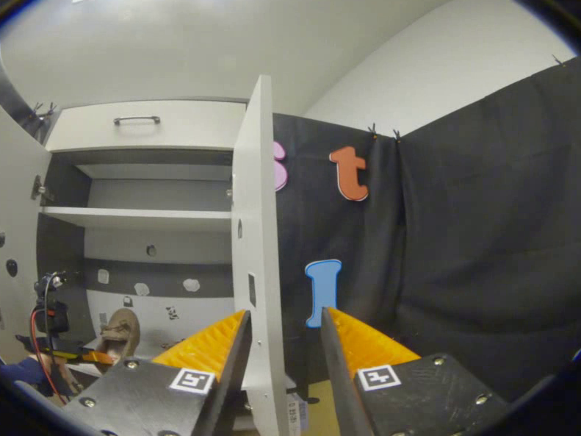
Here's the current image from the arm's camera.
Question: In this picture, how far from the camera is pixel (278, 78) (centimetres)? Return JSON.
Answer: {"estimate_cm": 178.9}

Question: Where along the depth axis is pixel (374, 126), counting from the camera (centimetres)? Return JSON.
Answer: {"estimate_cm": 110.7}

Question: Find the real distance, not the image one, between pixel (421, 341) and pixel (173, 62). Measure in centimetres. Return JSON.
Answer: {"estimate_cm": 256.4}

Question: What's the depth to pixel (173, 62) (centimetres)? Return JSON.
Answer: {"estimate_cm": 132.5}

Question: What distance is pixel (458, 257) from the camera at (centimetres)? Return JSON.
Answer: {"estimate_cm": 73.2}

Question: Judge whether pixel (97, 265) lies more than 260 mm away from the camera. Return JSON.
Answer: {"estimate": true}

